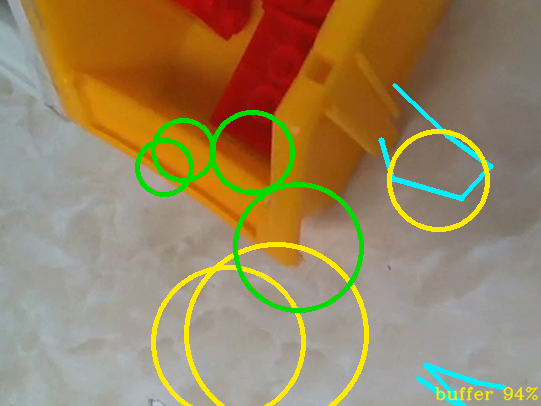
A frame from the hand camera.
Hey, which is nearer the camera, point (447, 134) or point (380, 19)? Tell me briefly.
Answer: Of point (447, 134) and point (380, 19), the shallower in depth is point (380, 19).
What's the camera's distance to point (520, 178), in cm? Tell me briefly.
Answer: The depth of point (520, 178) is 19.1 cm.
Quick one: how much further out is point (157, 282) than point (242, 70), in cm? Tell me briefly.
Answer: Taking point (242, 70) as the reference, point (157, 282) is farther away by 3.3 cm.
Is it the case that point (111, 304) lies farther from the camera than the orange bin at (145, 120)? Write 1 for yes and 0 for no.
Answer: 1
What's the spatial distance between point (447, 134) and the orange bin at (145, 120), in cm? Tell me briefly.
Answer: Straight-line distance, point (447, 134) to the orange bin at (145, 120): 11.0 cm.
